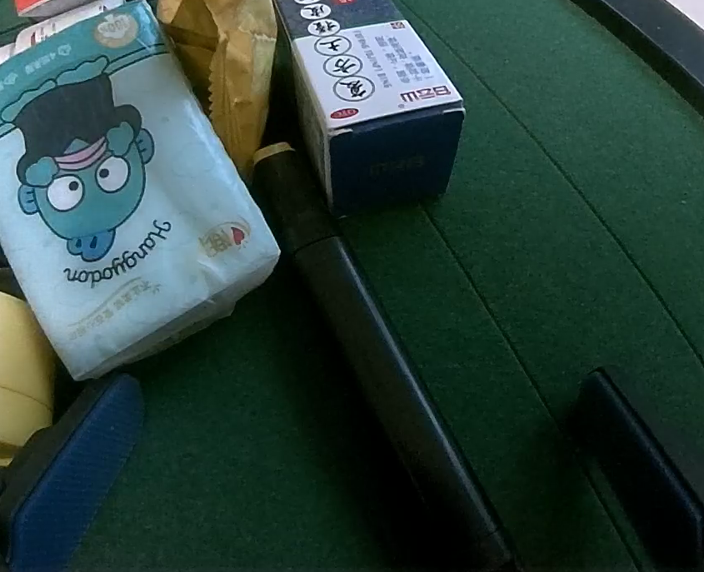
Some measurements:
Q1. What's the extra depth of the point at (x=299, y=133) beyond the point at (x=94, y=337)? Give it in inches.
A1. 1.9 inches

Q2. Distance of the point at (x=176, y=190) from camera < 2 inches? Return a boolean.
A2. False

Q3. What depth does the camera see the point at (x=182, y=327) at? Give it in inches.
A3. 4.1 inches

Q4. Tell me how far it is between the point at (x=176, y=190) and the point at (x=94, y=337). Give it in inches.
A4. 1.4 inches

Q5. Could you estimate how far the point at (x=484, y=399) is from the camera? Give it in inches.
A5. 4.5 inches

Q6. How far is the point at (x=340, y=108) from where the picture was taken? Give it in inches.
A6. 4.5 inches

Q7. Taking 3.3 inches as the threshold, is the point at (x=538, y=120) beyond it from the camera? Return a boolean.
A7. True

